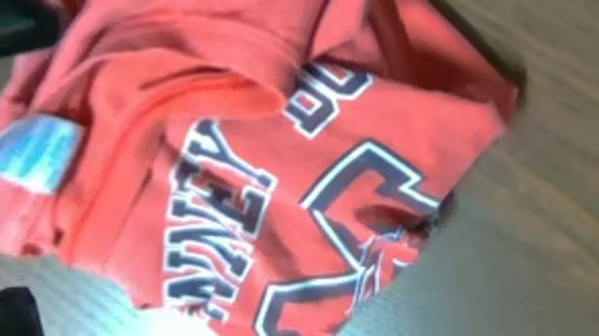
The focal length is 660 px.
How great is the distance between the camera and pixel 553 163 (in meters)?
0.306

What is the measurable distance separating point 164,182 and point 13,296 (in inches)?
8.05

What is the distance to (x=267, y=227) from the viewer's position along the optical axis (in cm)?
29.7

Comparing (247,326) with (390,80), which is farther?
(247,326)

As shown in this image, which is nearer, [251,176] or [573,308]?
[251,176]

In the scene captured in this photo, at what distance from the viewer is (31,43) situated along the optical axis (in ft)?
0.901

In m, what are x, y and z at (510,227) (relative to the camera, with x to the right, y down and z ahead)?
(0.102, 0.028, 0.315)

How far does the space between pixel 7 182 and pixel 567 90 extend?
0.255m

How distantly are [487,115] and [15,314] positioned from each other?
0.726 ft

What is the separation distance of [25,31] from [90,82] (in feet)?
0.111

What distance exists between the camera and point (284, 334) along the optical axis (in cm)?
31.7

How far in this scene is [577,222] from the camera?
30.7cm

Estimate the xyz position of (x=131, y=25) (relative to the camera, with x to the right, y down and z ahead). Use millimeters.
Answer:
(-69, -59, 277)

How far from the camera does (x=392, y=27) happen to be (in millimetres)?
292

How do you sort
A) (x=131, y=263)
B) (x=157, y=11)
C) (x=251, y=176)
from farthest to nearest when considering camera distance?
1. (x=131, y=263)
2. (x=251, y=176)
3. (x=157, y=11)

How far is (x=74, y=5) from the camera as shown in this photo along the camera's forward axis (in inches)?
11.61

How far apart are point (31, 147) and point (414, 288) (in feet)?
0.614

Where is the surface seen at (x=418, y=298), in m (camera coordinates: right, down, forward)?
(0.060, 0.064, 0.332)

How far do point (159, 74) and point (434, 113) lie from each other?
4.57 inches

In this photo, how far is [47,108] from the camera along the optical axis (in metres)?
0.296

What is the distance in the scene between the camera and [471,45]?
0.302 meters

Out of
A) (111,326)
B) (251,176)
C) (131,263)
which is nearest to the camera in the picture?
(251,176)
